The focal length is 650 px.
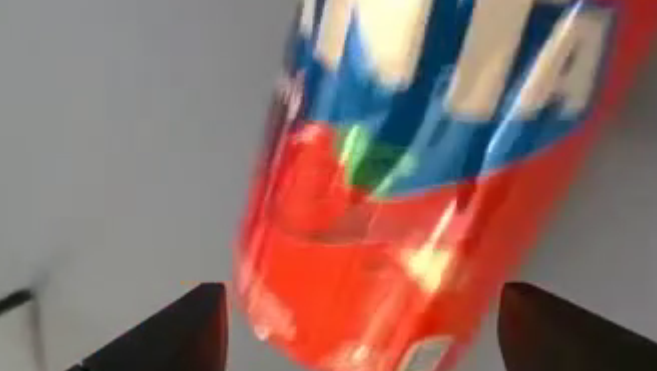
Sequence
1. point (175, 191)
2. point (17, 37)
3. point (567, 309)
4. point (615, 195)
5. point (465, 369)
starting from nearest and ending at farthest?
point (567, 309) < point (615, 195) < point (465, 369) < point (175, 191) < point (17, 37)

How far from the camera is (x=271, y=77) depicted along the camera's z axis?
0.728ft

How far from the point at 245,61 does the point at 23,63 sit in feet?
0.52

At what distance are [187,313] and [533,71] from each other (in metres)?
0.07

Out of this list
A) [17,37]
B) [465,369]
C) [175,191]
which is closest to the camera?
[465,369]

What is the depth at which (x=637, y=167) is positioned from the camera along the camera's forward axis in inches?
6.17

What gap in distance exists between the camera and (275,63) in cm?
21.9

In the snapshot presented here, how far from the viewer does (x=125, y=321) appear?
329mm

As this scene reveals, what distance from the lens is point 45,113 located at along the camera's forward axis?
322 mm

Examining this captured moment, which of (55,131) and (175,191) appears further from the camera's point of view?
(55,131)

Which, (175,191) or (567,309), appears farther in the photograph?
(175,191)

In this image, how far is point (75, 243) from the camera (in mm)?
337

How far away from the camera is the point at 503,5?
0.11 metres

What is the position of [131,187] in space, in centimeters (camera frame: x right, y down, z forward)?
(-9.0, 0.1, 29.3)

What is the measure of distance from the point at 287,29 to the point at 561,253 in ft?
0.36

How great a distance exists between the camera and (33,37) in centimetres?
31.1

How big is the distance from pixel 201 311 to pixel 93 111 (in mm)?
228

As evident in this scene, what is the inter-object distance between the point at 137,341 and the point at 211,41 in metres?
0.17

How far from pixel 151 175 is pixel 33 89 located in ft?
0.31

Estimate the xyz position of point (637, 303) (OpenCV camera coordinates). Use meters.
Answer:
(0.078, 0.030, 0.166)

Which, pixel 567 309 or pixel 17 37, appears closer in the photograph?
pixel 567 309

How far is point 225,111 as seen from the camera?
240mm

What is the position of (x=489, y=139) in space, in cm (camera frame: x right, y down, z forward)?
(2.8, -0.8, 11.6)
